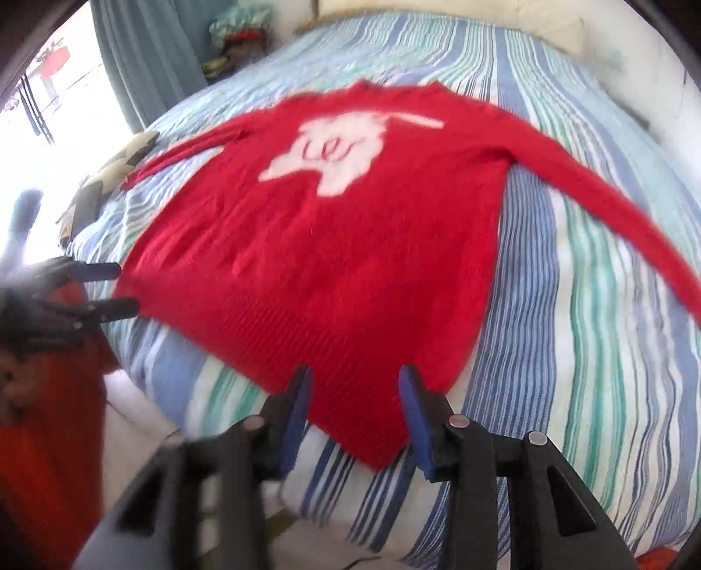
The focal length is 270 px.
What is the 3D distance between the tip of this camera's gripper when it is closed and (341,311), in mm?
39

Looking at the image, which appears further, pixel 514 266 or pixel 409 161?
pixel 409 161

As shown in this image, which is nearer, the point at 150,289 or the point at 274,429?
the point at 274,429

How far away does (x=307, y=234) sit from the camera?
189 millimetres

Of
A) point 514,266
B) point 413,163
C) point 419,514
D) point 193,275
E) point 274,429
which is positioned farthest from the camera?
point 413,163

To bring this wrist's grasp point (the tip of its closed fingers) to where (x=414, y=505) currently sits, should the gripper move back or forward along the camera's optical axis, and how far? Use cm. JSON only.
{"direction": "back", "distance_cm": 2.9}

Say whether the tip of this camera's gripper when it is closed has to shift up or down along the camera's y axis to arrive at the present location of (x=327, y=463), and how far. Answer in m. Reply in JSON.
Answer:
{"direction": "down", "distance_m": 0.045}

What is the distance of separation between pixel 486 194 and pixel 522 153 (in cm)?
10.0

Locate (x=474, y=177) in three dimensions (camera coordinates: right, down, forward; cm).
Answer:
(10.2, -10.5, 19.5)

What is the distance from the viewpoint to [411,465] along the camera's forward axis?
0.11 metres

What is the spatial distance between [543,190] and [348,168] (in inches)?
7.36

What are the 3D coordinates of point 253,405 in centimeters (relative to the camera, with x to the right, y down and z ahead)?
(-5.5, 5.8, 13.5)

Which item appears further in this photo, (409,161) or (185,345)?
(409,161)

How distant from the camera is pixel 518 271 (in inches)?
6.13

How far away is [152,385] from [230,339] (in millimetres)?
80

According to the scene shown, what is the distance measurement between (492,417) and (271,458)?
4.32 inches

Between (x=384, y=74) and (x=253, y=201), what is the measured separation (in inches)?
18.97

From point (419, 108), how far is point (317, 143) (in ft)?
0.52

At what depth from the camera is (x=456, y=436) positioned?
0.07 metres

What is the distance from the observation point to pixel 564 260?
154 mm

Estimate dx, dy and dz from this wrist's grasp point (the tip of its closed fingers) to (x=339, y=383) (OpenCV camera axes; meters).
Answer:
(-0.008, 0.005, 0.003)

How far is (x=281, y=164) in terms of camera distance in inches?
9.92

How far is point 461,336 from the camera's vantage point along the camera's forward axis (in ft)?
0.45

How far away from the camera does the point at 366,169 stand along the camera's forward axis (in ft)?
0.73

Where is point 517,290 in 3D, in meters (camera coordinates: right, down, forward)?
(0.104, -0.007, 0.149)

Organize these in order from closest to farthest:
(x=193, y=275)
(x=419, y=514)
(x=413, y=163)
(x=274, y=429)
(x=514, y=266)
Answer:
(x=274, y=429) → (x=419, y=514) → (x=514, y=266) → (x=193, y=275) → (x=413, y=163)

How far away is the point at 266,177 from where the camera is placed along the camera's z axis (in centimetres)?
24.3
